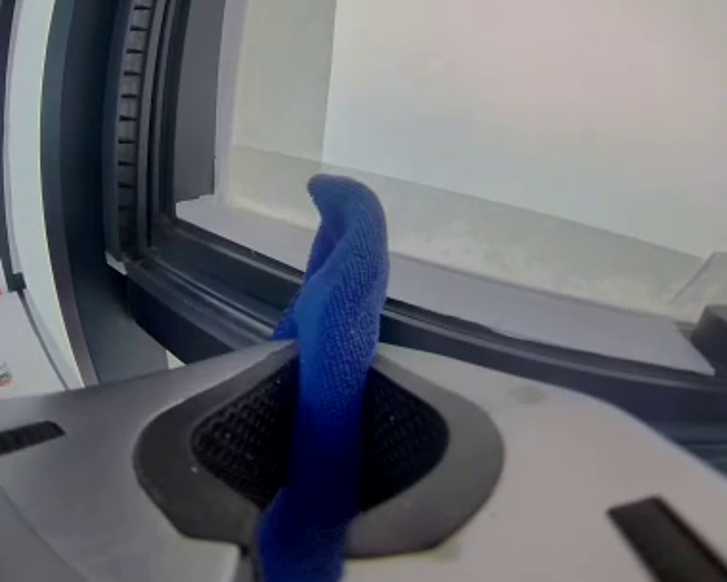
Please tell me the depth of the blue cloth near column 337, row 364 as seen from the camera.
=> 88 millimetres
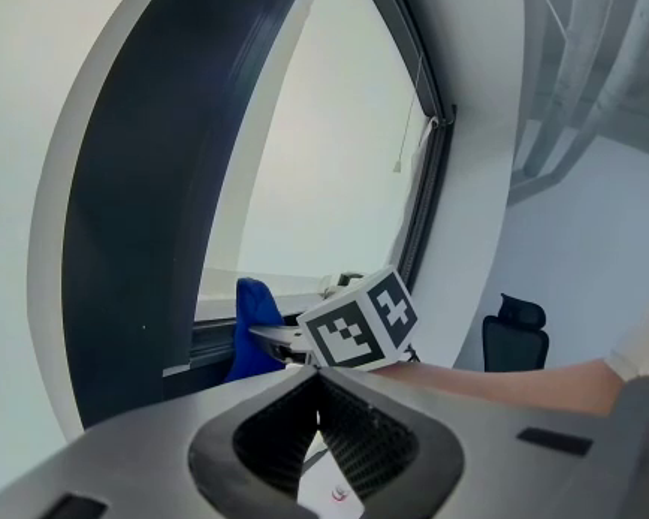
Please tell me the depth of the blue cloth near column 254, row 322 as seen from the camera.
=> 273 millimetres
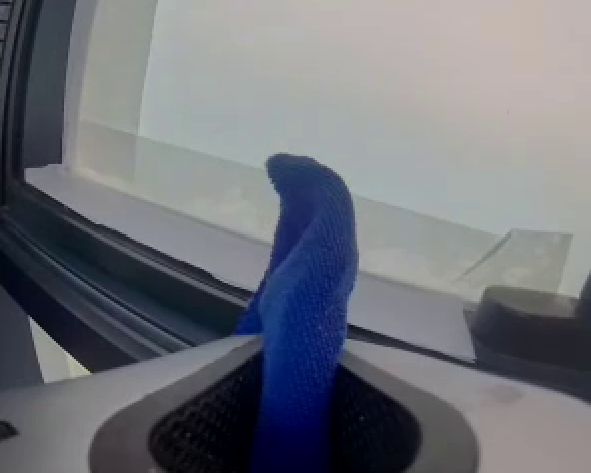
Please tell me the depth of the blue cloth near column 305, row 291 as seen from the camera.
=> 89 millimetres
